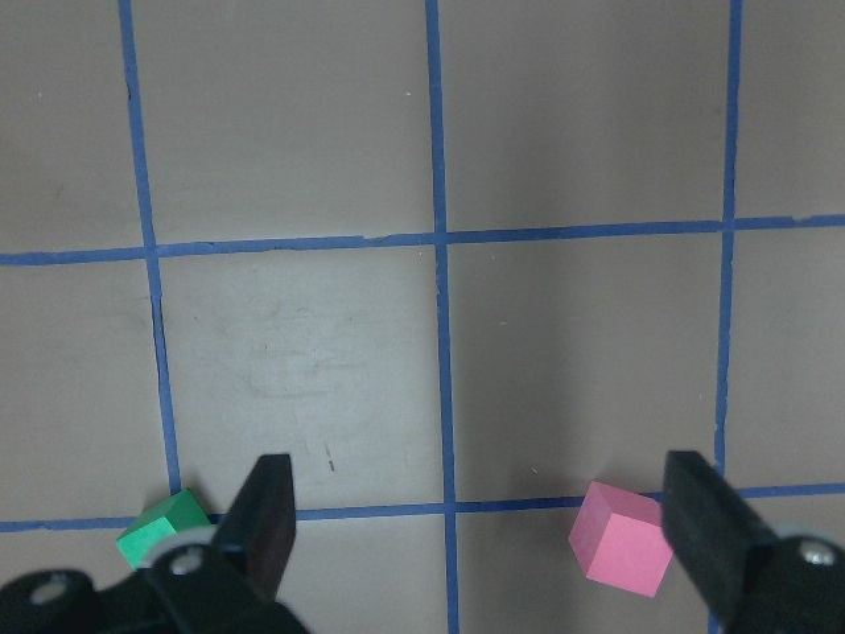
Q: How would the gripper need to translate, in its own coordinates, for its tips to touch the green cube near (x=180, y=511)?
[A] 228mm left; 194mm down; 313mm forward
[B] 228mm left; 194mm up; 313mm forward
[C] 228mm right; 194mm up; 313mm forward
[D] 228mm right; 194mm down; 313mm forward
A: A
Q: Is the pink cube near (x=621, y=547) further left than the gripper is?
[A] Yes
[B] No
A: B
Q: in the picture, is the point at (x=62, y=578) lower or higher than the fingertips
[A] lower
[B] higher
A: A
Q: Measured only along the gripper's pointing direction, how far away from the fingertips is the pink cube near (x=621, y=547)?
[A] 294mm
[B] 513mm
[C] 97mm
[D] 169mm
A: A
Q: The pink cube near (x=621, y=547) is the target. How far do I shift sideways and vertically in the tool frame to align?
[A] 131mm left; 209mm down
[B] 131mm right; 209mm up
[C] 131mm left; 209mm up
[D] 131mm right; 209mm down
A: D
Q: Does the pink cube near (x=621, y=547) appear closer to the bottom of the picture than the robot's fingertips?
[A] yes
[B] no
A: A
